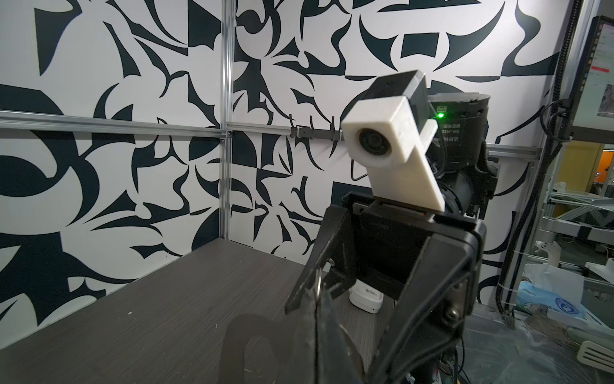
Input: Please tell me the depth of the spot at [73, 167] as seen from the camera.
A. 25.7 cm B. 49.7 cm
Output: B
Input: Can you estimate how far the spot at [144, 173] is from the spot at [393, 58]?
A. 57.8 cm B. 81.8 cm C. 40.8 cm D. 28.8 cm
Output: B
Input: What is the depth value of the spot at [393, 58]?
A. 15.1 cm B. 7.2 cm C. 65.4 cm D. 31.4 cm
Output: C
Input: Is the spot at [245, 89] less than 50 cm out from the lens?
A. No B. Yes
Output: A
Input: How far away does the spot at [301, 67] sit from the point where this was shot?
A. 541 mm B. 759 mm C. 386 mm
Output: B
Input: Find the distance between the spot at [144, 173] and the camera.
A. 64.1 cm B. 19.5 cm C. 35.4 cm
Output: A
